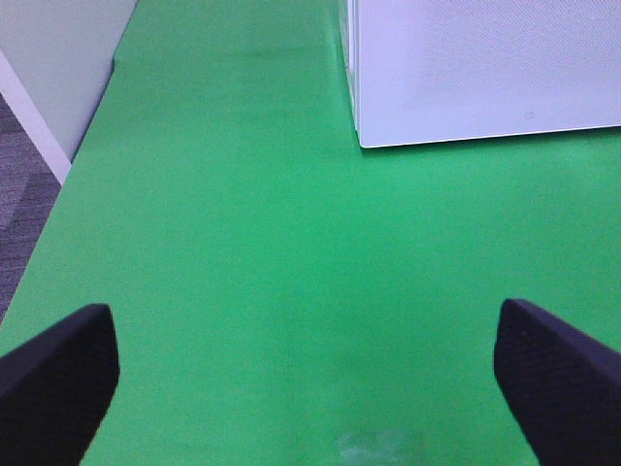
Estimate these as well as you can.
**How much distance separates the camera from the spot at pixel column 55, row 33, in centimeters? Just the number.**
57.9

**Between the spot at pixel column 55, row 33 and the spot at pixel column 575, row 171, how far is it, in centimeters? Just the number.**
60.9

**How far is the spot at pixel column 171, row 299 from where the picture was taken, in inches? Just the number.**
17.3

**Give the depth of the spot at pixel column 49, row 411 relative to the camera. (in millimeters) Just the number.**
91

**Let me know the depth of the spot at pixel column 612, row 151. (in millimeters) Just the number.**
512

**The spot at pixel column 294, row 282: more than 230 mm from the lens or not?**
Yes

